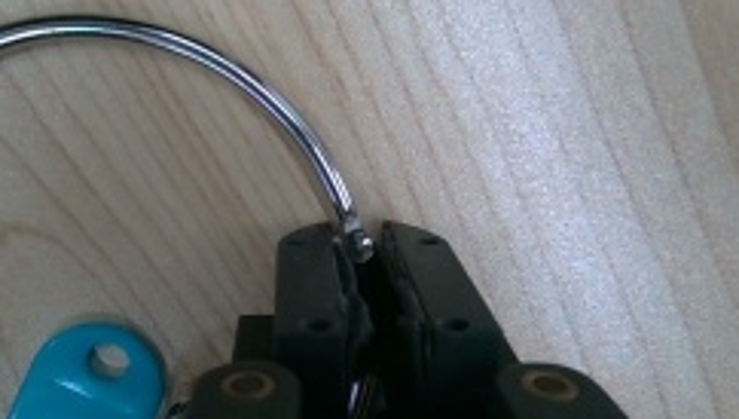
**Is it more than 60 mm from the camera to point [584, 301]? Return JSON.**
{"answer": true}

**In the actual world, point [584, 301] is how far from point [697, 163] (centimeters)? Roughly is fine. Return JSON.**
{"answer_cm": 3}

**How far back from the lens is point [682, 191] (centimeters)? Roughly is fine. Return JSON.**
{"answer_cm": 11}

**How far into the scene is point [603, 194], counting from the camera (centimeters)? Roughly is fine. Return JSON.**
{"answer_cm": 11}

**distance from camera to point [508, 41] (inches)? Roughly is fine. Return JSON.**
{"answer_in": 4}

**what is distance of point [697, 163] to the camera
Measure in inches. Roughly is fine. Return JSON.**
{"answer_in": 4}

